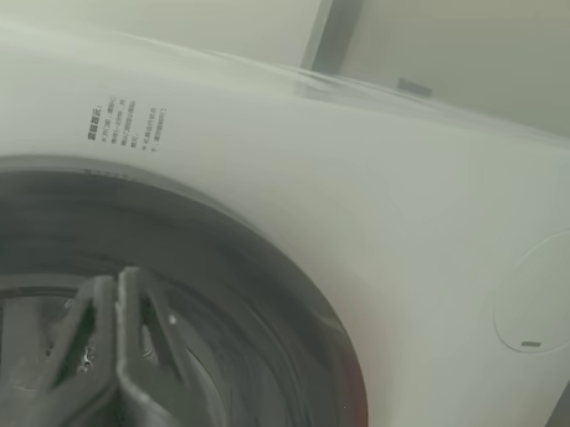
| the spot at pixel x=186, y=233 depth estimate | 0.367 meters |
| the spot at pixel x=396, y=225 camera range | 0.468 meters |
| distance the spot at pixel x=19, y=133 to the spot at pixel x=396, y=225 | 0.270 meters |
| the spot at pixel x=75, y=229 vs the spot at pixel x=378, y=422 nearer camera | The spot at pixel x=75, y=229 |
